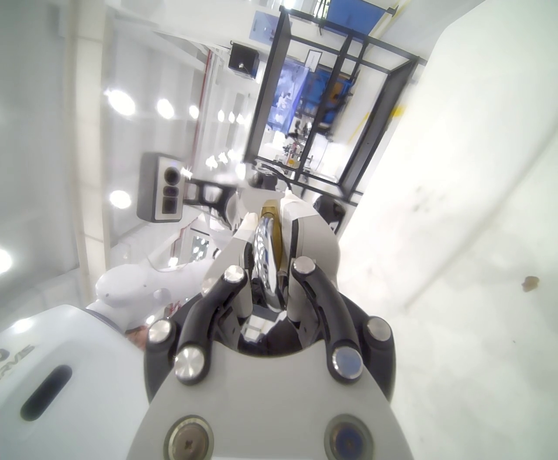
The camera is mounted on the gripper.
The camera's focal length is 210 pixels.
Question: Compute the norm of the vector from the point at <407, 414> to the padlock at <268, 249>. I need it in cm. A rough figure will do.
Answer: 27 centimetres.

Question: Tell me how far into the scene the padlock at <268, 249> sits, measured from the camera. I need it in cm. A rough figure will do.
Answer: 10 centimetres.

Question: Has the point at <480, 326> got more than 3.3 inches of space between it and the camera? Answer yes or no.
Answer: Yes.

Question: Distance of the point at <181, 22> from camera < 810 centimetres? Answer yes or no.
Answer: Yes.

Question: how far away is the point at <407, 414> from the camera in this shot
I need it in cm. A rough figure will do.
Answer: 22 centimetres.

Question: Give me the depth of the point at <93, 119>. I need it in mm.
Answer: 3133 millimetres.

